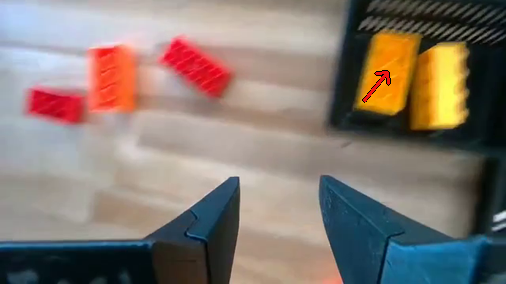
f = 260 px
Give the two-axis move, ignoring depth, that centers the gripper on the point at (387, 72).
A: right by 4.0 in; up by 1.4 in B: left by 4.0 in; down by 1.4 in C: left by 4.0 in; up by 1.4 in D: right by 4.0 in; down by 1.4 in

A

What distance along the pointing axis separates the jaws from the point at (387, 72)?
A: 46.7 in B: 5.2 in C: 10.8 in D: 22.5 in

B

